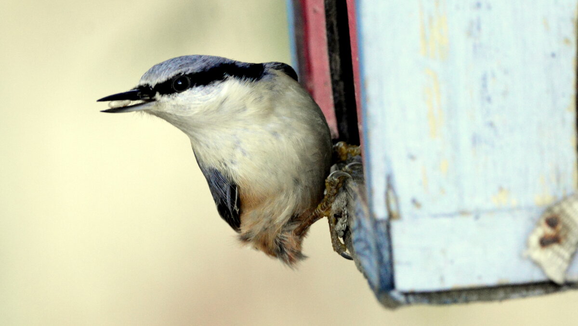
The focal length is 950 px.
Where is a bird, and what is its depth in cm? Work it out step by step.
Position in the image: (244, 142)
Edge pixels: (171, 58), (314, 220)
Span in pixels = √((314 - 171)² + (220 - 58)²) = 216 px
Physical span ≈ 7.0 cm
Distance from the camera = focal length × physical span / span in pixels = 950 × 7.0 / 216 = 30.8 cm
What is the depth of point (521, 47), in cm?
23.1
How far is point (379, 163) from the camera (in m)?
0.236
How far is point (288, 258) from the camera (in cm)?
35.6
